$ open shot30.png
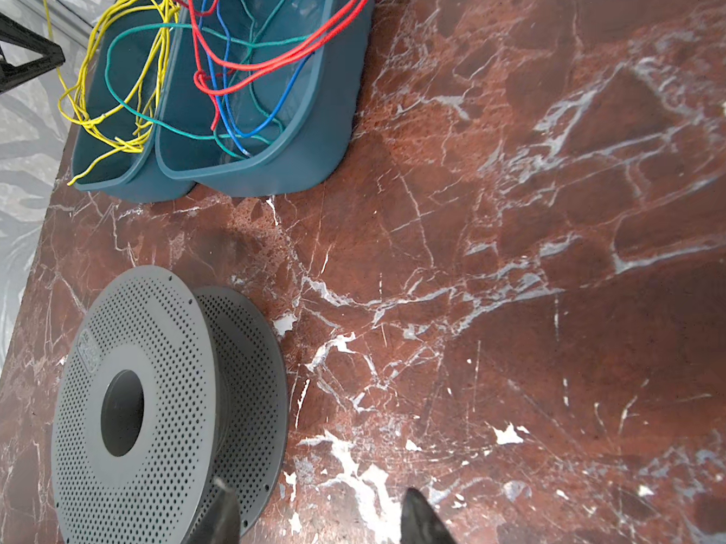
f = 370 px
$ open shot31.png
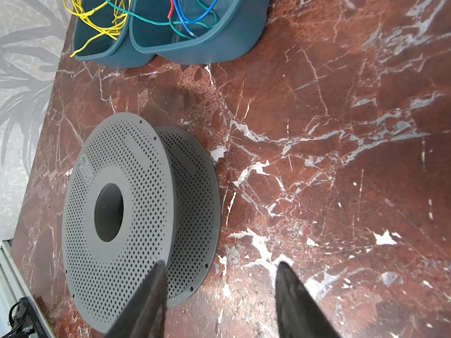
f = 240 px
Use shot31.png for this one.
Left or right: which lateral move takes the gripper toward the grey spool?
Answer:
Left
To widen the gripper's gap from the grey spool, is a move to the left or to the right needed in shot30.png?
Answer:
Right
